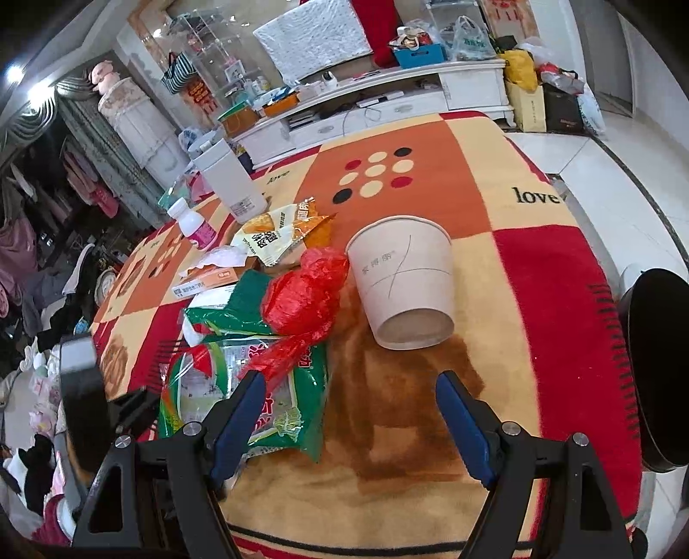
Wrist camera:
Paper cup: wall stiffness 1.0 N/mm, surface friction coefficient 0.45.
More than 39 cm between the camera and the spot at pixel x=289, y=394? Format: JSON
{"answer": false}
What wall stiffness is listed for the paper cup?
The listed wall stiffness is 1.0 N/mm.
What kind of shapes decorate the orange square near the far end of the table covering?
Colored dots
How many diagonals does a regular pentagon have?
A regular pentagon has five diagonals.
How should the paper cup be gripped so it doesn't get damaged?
Gently, without squeezing
So how much further back is the spot at pixel x=412, y=105 than the spot at pixel x=533, y=305, then, in cm? A rough figure will do. Format: JSON
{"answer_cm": 108}
Which one is closer to the lens, the white cabinet near x=388, y=99 or the spot at pixel x=188, y=164, in this image? Format: JSON
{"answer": "white cabinet near x=388, y=99"}
In this picture, how far from the camera is the point near x=408, y=387, in cm? A rough figure will do. Format: JSON
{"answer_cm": 17}
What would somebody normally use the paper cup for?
It is normally used for holding drinks.
